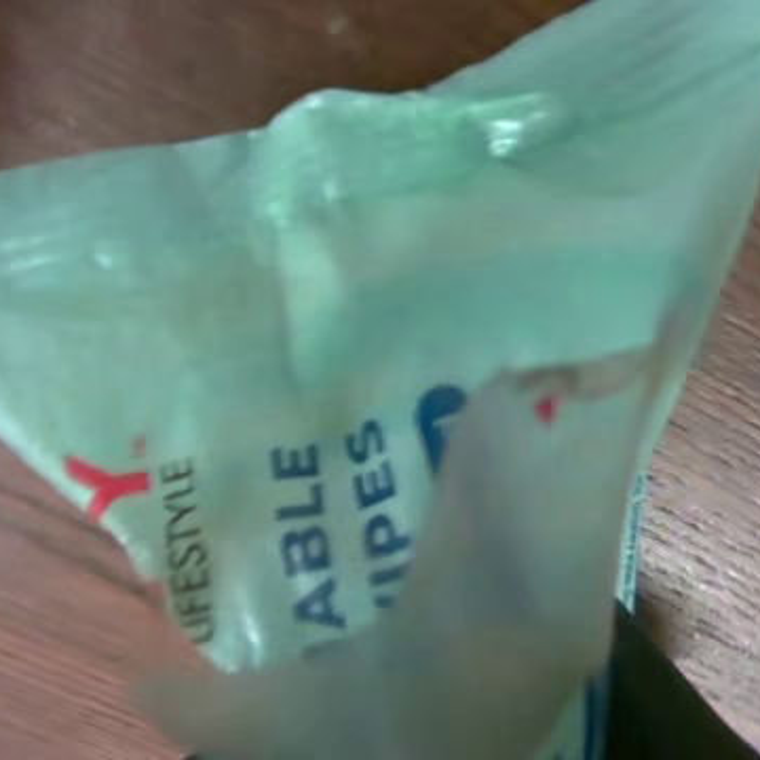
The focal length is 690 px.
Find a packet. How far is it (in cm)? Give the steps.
Position in the image: (218, 313)
Opposite edges: (301, 101), (449, 651)
Size in the image = sqrt((449 - 301)^2 + (651 - 101)^2) = 570 px
Physical size: about 6.9 cm
Distance = focal length * physical size / size in the image = 690 * 6.9 / 570 = 8.4 cm
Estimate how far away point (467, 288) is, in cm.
8.2
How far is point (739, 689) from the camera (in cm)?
11.6
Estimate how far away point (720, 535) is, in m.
0.103
